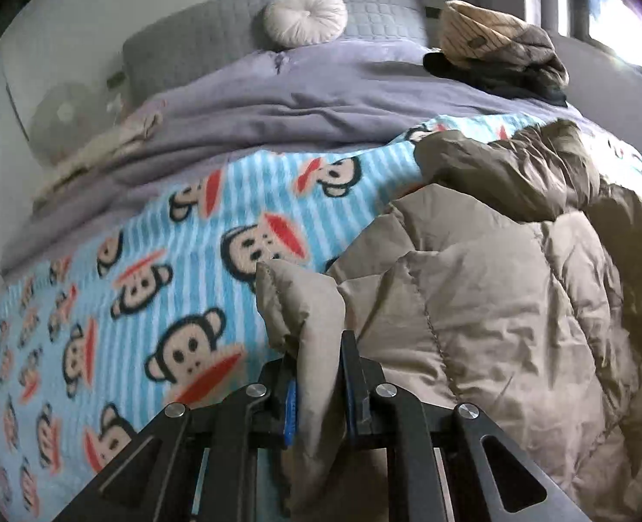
Input: How far does the spot at pixel column 401, row 405 lie from the point of view of this shot?
[A] 123 mm [B] 37 mm [C] 68 mm
Output: C
Input: Is the spot at pixel column 500, row 170 nearer the camera than the spot at pixel column 491, row 267, or is it the reverse?
[A] the spot at pixel column 491, row 267 [B] the spot at pixel column 500, row 170
Output: A
Input: What's the distance from my viewpoint to the spot at pixel column 474, row 315?
[A] 79 mm [B] 112 mm [C] 159 mm
Output: B
Input: Which one is more in the foreground, the spot at pixel column 226, row 94 or the spot at pixel column 392, row 147?
[A] the spot at pixel column 392, row 147 [B] the spot at pixel column 226, row 94
Output: A
